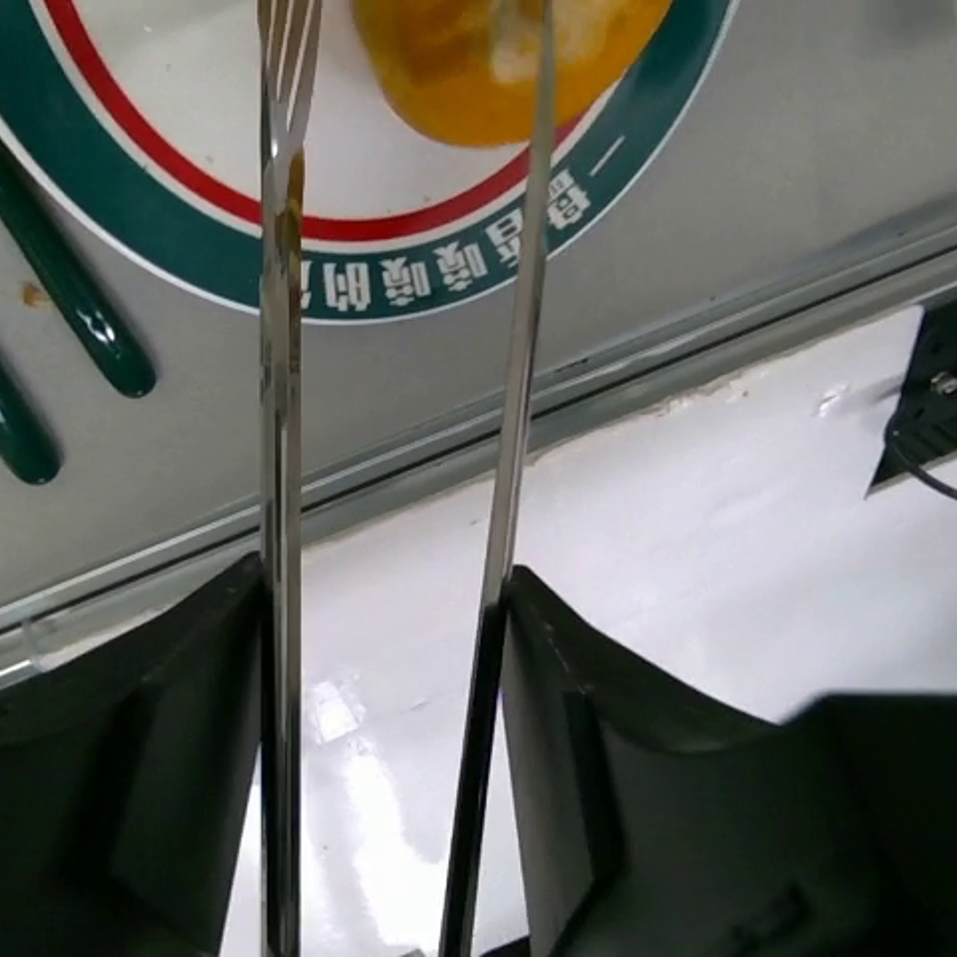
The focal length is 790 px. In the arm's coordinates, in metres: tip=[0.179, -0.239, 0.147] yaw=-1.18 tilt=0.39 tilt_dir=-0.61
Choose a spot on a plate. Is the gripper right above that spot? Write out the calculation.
Plate: at (124, 104)
Where the gripper would land: (263, 298)
Error right in the picture ~ -0.029 m
Error up in the picture ~ 0.060 m
Picture right, in the arm's axes = (cos(yaw), sin(yaw)) = (cos(-1.18), sin(-1.18)) = (0.381, -0.925)
Picture up, in the arm's axes = (-sin(yaw), cos(yaw)) = (0.925, 0.381)
Move = error right * picture right + error up * picture up = -0.029 * (0.381, -0.925) + 0.060 * (0.925, 0.381) = (0.044, 0.050) m
Target = tip + move = (0.179, -0.239) + (0.044, 0.050) = (0.223, -0.189) m
Distance to move = sqrt(0.044**2 + 0.050**2) = 0.067 m
Lined up (within 0.02 m)? 0.067 >= 0.02, so no
